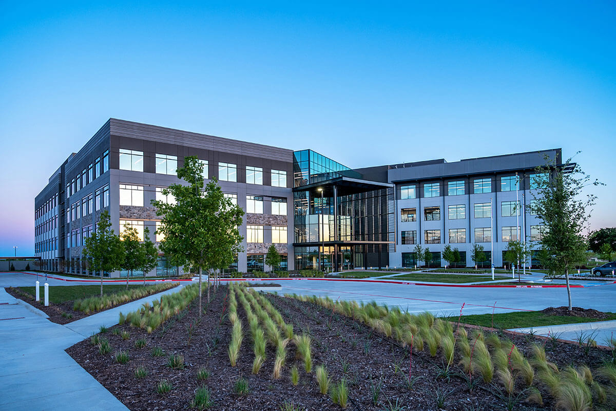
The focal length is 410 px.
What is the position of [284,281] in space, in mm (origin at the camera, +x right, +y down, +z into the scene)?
(-2299, 7342, 39094)

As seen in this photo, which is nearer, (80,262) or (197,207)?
(197,207)

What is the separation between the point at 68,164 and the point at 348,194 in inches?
1768

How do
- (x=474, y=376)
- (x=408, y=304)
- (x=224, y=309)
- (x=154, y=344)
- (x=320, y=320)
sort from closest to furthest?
1. (x=474, y=376)
2. (x=154, y=344)
3. (x=320, y=320)
4. (x=224, y=309)
5. (x=408, y=304)

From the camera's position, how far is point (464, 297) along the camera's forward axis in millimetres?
20609

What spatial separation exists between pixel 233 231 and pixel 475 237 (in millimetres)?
54646

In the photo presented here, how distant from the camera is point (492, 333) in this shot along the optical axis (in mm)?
8977

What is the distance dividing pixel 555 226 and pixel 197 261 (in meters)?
13.1

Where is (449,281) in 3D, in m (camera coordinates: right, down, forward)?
(11.74, 6.30, 33.56)

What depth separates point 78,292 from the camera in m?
25.2

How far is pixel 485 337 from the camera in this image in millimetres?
8688

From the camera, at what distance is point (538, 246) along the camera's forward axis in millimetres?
54531

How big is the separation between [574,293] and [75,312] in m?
25.4

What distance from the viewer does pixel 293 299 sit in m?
18.0

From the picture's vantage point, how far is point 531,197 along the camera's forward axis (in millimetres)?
58875

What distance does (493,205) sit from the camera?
62625 mm

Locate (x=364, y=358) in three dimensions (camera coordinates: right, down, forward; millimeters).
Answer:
(1101, 2992, 7953)

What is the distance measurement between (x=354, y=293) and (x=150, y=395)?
19.1m

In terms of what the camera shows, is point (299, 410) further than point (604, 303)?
No

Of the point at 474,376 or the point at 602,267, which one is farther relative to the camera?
the point at 602,267

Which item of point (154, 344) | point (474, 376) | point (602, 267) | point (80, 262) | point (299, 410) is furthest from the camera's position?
point (80, 262)

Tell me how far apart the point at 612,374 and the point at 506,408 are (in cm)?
181

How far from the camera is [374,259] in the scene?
72562 millimetres
